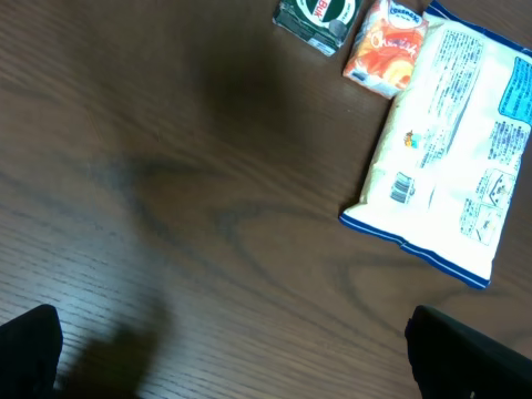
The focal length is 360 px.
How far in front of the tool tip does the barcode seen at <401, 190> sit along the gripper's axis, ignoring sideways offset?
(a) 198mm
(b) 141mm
a
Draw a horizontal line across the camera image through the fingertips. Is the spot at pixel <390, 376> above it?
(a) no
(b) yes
a
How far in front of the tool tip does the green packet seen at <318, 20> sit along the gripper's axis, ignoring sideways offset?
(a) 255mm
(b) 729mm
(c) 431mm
a
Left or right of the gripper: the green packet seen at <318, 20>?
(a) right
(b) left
a
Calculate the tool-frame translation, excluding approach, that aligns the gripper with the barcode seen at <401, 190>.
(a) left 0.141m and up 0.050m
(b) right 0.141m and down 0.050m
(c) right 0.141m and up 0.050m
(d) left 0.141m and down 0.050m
b
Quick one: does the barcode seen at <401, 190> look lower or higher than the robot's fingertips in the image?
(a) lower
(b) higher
b
